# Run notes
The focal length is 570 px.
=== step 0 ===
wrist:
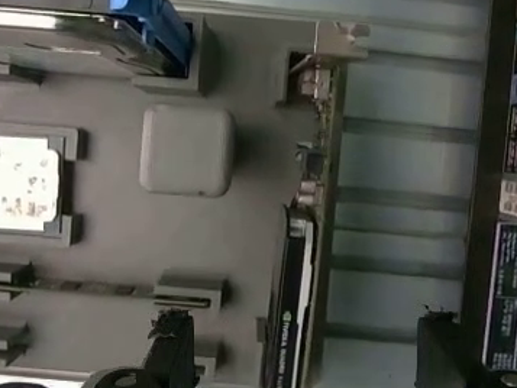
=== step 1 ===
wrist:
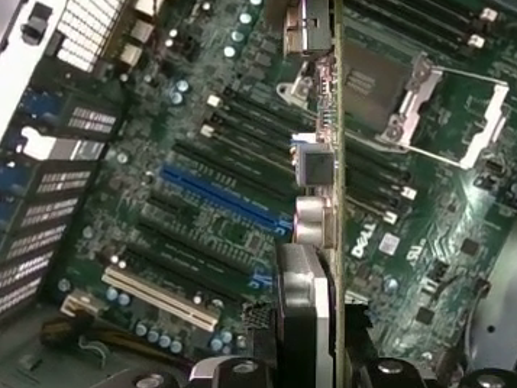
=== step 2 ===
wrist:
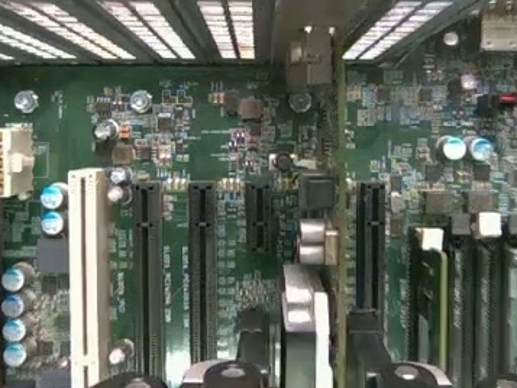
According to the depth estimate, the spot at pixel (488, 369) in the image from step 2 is 21.6 cm from the camera.
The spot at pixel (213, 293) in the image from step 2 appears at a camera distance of 21.6 cm.
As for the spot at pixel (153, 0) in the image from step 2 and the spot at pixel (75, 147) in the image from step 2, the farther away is the spot at pixel (75, 147) in the image from step 2.
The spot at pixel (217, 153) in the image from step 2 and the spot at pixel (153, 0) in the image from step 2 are 10.0 cm apart.
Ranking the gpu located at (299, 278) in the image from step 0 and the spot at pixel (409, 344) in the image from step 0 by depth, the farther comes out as the spot at pixel (409, 344) in the image from step 0.
